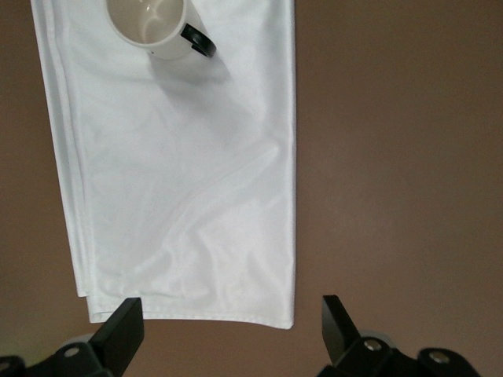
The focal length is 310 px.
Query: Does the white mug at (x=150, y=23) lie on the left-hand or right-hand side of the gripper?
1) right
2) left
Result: 2
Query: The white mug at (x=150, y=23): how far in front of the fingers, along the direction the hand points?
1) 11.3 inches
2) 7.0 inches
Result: 1
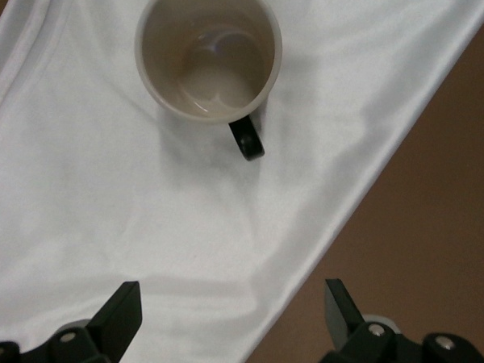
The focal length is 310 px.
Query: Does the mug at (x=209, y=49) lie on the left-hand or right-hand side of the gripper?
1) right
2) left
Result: 2
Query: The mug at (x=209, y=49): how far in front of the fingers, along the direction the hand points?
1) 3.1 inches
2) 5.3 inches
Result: 2
